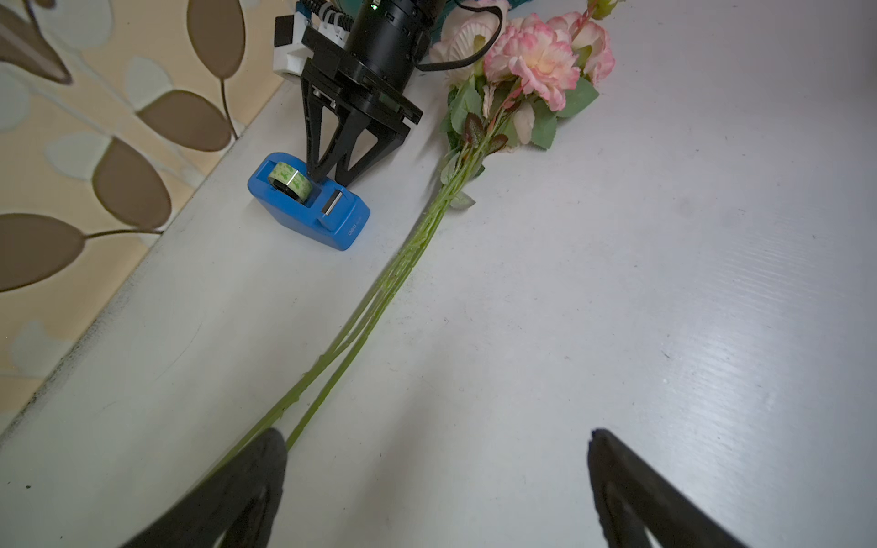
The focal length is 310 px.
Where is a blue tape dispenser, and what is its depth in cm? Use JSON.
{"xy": [321, 210], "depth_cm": 28.0}
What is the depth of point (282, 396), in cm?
26.9
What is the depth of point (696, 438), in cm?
19.6
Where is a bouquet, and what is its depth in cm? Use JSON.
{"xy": [528, 86], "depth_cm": 24.4}
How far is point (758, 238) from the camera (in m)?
0.233
